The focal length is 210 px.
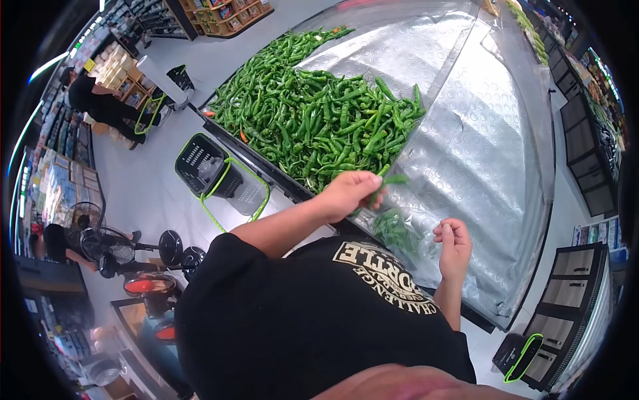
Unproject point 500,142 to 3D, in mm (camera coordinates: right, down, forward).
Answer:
(512, -157, 403)

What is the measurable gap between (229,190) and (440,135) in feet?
4.803

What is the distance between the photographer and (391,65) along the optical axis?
0.472m

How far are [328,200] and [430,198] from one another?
34.1 centimetres

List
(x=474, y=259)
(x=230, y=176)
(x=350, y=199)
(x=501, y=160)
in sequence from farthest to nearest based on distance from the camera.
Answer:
(x=230, y=176) > (x=474, y=259) > (x=501, y=160) > (x=350, y=199)

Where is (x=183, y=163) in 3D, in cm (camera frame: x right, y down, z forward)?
(-108.9, -26.9, 133.9)

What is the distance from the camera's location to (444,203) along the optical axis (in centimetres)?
50.6

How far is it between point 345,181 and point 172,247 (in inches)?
75.83

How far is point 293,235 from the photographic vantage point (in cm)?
35.1

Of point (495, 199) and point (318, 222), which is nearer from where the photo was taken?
point (318, 222)

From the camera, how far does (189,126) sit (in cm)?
180.2

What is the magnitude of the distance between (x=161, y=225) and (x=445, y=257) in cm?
227.0

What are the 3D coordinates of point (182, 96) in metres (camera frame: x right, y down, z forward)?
(-0.609, -0.446, 0.665)

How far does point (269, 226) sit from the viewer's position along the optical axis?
360mm

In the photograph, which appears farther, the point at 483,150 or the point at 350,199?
the point at 483,150

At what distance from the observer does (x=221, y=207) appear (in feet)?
5.082

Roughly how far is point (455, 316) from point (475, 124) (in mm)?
496

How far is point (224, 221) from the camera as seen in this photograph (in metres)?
1.564

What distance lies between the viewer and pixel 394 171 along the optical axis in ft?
1.743

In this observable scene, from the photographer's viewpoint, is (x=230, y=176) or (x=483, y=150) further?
(x=230, y=176)

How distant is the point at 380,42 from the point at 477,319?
1001 millimetres

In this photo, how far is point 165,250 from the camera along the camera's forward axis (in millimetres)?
1521

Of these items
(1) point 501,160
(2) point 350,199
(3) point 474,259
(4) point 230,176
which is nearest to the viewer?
(2) point 350,199
